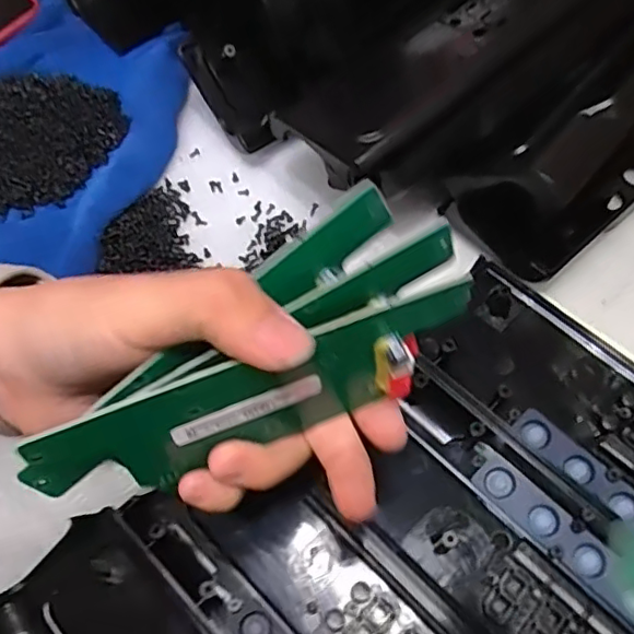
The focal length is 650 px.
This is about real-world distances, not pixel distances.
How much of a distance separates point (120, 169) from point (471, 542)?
0.26m

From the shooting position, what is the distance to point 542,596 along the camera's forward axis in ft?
0.82

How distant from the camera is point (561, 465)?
273 millimetres

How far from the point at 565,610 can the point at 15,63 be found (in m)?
0.40

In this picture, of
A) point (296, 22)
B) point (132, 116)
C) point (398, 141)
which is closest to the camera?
point (398, 141)

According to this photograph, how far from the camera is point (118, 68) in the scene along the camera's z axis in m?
0.39

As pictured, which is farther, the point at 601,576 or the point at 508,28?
the point at 508,28

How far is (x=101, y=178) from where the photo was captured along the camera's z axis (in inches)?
13.73

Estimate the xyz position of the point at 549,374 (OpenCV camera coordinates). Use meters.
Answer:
(0.104, 0.026, 0.297)

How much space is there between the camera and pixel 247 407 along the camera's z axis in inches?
7.95

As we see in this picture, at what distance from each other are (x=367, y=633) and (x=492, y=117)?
22.7cm

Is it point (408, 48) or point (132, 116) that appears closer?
point (408, 48)

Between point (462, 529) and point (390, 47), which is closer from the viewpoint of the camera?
point (462, 529)

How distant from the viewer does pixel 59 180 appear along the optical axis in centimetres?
34.5

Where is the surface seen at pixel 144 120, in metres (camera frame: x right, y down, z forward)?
(-0.098, -0.111, 0.372)

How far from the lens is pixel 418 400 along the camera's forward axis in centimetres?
28.8

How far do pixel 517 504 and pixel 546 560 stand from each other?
0.02m

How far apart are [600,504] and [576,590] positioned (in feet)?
0.12

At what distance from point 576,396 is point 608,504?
4.9 centimetres

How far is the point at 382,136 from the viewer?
0.921 ft

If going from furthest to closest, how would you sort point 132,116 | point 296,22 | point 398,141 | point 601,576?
point 132,116 > point 296,22 > point 398,141 > point 601,576

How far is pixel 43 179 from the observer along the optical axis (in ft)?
1.13

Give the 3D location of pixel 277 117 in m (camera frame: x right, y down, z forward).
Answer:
(-0.019, -0.093, 0.311)
